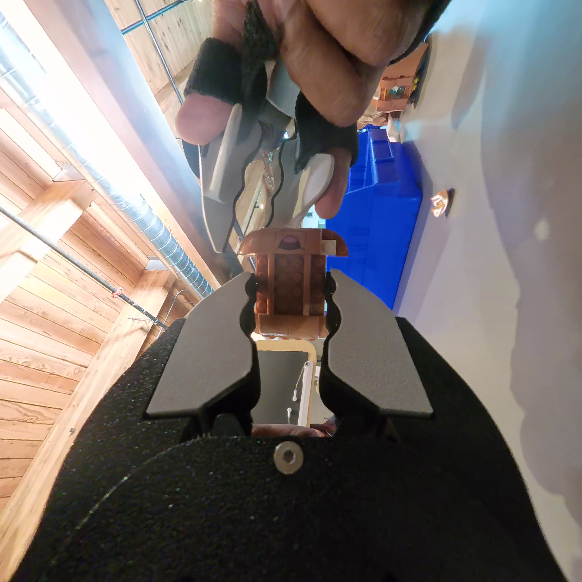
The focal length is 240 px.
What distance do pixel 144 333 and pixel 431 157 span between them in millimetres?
3125

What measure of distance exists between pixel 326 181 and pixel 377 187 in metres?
0.156

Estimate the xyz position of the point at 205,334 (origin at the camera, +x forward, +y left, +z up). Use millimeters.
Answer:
(85, 30, -15)

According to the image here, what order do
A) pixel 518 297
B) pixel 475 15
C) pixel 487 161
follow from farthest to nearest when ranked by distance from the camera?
1. pixel 475 15
2. pixel 487 161
3. pixel 518 297

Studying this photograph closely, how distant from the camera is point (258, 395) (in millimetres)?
77

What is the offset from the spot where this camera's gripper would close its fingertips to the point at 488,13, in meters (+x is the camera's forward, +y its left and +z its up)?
(0.003, -0.120, 0.157)

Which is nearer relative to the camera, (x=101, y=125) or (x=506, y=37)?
(x=506, y=37)

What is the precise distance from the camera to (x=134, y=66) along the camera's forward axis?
168.7 cm

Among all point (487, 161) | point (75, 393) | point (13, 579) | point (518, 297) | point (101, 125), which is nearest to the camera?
point (13, 579)

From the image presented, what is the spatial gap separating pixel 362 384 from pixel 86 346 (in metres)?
3.257

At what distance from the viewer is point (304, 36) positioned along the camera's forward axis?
95 mm

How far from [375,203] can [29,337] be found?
290.9 centimetres

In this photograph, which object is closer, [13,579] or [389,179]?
[13,579]

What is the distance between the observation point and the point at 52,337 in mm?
2189

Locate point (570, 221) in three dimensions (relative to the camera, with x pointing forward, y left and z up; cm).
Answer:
(8.6, -9.8, 2.4)

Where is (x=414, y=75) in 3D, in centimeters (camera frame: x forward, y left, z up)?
(27.7, -14.0, 24.4)

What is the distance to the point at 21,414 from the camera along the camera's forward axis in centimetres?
199.7

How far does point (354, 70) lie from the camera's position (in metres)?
0.104

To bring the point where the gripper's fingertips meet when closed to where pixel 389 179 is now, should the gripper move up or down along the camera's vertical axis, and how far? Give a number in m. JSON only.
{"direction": "up", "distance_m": 0.108}

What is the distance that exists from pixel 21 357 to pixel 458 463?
9.804ft

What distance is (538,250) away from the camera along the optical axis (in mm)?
99

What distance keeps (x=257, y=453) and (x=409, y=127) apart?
421 mm

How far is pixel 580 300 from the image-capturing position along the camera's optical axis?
0.081m

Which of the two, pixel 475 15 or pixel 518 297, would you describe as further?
pixel 475 15

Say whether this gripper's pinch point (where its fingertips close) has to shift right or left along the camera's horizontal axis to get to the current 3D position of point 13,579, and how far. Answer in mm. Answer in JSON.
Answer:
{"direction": "left", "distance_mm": 44}

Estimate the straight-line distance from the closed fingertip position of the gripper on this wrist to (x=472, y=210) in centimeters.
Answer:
12.3

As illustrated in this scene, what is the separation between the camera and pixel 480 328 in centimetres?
13.8
